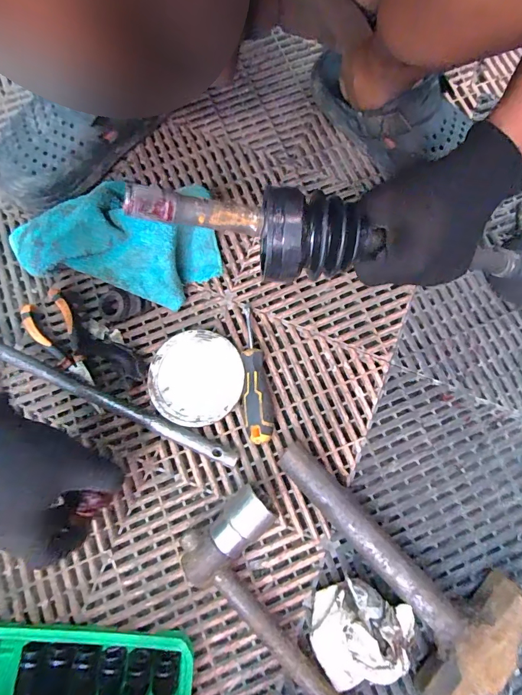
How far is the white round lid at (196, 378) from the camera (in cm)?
42.7
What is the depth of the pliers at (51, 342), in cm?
43.6
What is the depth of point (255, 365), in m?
0.403
